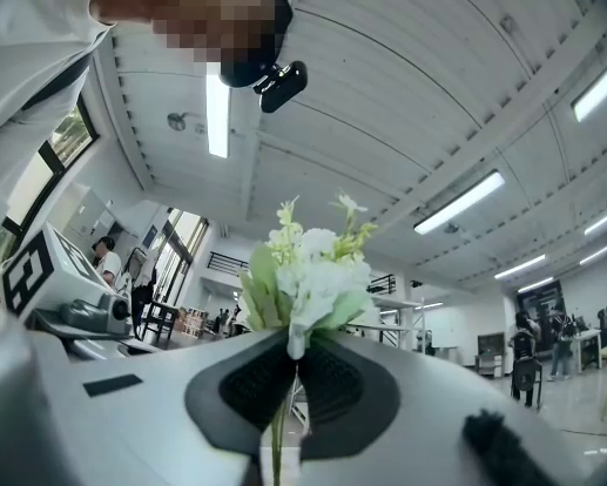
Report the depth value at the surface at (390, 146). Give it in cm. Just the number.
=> 159.0
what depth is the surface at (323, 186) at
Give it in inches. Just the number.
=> 88.8
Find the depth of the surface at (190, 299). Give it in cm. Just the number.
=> 551.6
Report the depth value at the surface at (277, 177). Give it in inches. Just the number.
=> 88.3
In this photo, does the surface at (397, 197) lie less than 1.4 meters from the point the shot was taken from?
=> No
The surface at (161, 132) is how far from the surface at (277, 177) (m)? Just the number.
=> 1.715
